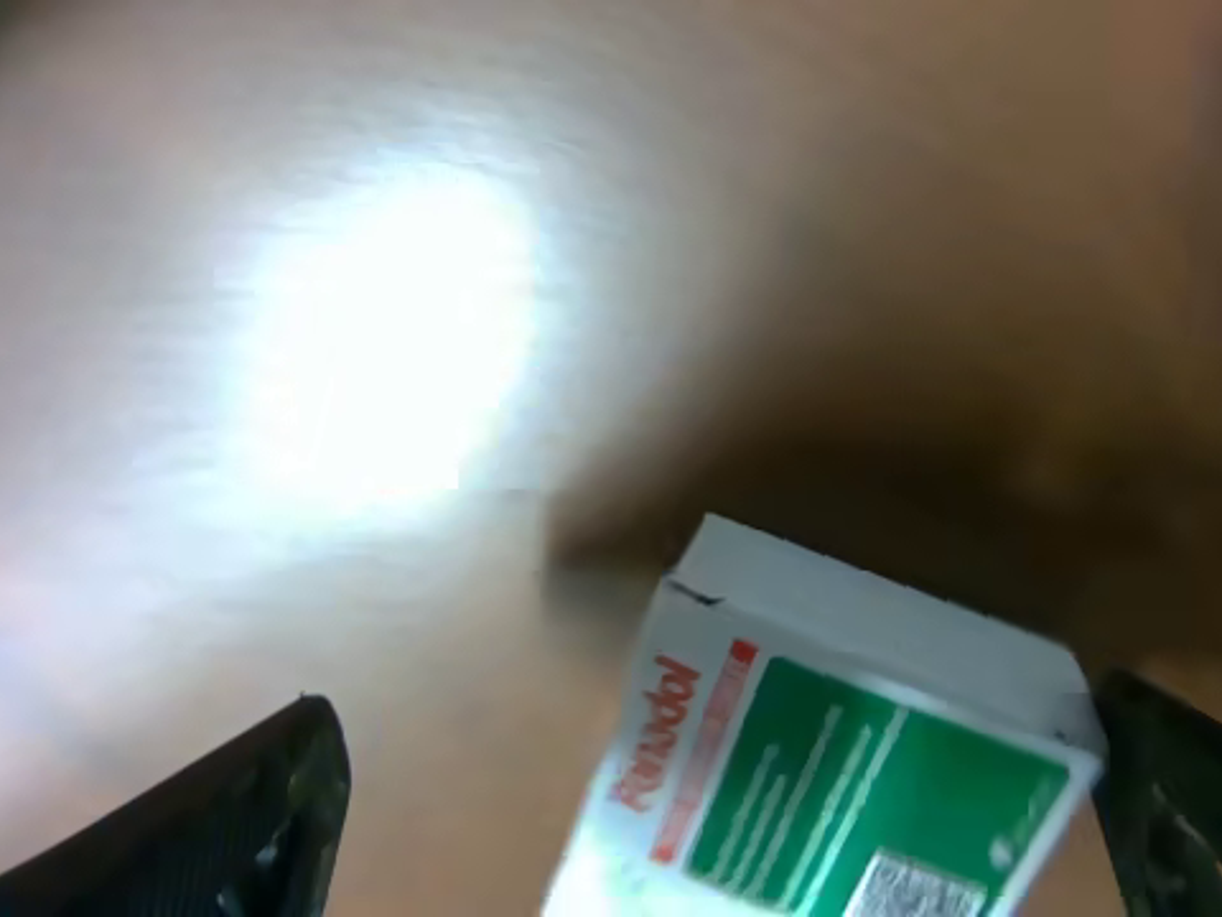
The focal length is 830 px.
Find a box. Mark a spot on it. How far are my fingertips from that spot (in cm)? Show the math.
Where the fingertips would meet: pixel (693, 758), depth ≈ 9.5 cm
Box: pixel (846, 775), depth ≈ 8.9 cm
Ahead = object depth − fingertip depth = 8.9 − 9.5 = -0.6 cm
Right of the fingertips ≈ 1.7 cm
Down from the fingertips ≈ 0.0 cm
Distance = √(ahead² + right² + down²) = √((-0.6)² + 1.7² + 0.0²) = 1.8 cm
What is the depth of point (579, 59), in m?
0.096
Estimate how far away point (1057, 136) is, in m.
0.090
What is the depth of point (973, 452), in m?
0.104
